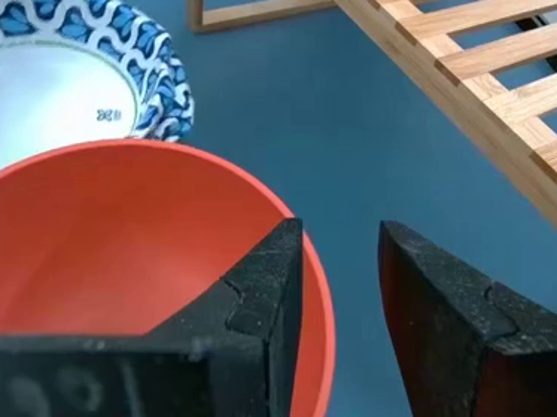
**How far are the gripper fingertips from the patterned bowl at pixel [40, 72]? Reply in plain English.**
317 mm away.

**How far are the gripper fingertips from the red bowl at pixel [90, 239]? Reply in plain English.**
161 mm away.

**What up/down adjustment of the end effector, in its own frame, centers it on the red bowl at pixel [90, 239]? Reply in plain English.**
Go 60 mm down.

